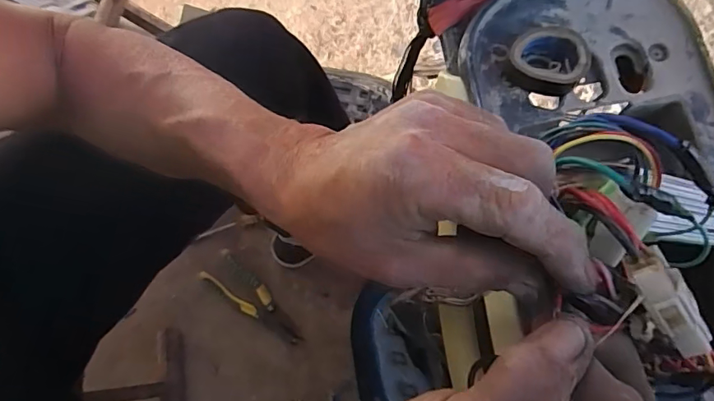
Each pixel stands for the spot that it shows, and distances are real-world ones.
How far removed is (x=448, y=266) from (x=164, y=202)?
0.415 m

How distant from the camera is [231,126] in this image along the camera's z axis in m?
0.269

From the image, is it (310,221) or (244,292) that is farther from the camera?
(244,292)

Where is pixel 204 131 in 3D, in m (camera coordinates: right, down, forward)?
(-0.085, -0.039, 0.275)

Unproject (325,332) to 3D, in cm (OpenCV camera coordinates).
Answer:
(-5.2, 21.6, 81.2)

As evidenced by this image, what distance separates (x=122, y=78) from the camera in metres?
0.310

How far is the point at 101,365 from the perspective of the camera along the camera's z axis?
807 millimetres

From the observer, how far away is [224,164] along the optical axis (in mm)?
260

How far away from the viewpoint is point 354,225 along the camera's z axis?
0.205m

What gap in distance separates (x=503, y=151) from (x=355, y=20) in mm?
915

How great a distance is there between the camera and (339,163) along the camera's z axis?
0.683 ft

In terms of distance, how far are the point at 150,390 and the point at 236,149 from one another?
0.610 m

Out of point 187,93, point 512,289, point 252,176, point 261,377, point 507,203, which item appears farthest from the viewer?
point 261,377

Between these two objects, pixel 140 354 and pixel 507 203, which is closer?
pixel 507 203

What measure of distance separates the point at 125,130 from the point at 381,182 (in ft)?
0.663

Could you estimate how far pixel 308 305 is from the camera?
83.0 cm

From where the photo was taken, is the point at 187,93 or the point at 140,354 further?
the point at 140,354

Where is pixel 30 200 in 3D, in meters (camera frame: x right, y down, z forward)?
(-0.319, 0.000, 0.485)

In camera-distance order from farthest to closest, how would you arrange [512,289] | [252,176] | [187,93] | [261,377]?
[261,377], [187,93], [252,176], [512,289]

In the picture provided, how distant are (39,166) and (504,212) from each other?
474 mm

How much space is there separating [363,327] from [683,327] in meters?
0.375

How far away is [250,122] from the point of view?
0.887ft

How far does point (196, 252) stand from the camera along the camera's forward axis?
87.3cm
